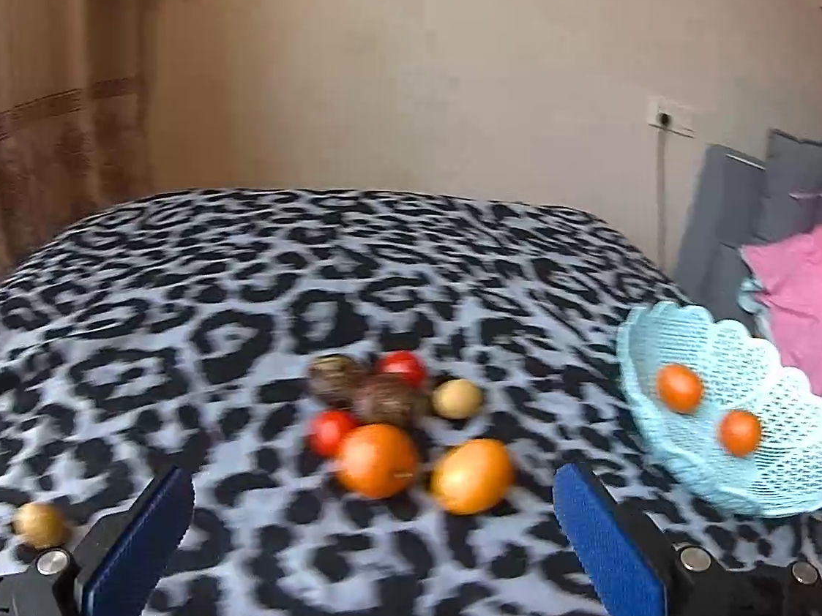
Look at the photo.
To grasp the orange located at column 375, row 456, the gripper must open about 1.7 inches.
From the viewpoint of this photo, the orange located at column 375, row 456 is 8.7 inches away.
